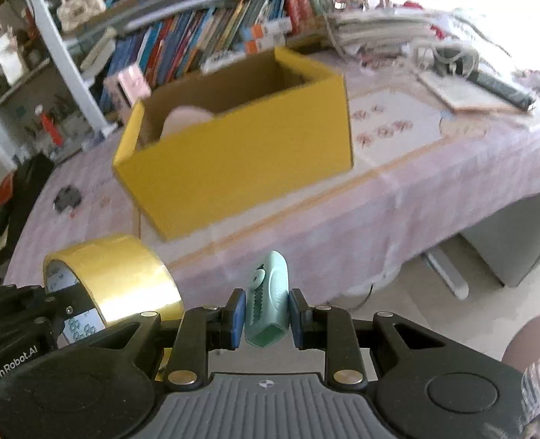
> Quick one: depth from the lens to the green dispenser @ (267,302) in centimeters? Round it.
12 cm
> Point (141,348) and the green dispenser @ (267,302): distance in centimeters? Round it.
6 cm
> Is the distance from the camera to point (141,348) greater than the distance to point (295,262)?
no
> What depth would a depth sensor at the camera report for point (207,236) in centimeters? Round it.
31 cm
